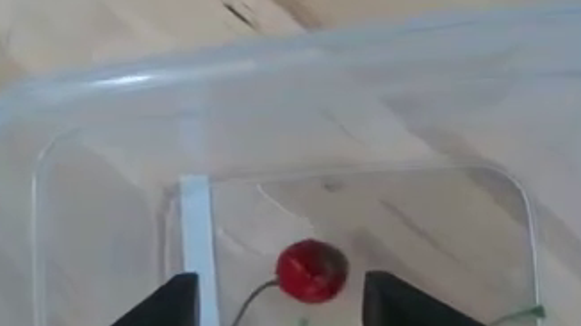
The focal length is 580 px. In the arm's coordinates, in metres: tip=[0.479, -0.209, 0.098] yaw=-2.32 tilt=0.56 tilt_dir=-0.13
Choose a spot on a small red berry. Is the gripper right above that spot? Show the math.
Small red berry: pixel (310, 271)
Spot straight below the gripper: (359, 275)
Error right in the image: about -0.013 m
Error up in the image: about 0.001 m
Image right, in the arm's axes = (cos(yaw), sin(yaw)) = (cos(-2.32), sin(-2.32)) = (-0.681, -0.732)
Image up, in the arm's axes = (-sin(yaw), cos(yaw)) = (0.732, -0.681)
Move = error right * image right + error up * image up = -0.013 * (-0.681, -0.732) + 0.001 * (0.732, -0.681) = (0.010, 0.009) m
New position = tip + move = (0.479, -0.209) + (0.010, 0.009) = (0.489, -0.200) m
Distance to move = sqrt(0.010^2 + 0.009^2) = 0.013 m
Lined up (within 0.02 m)? 0.013 < 0.02, so yes
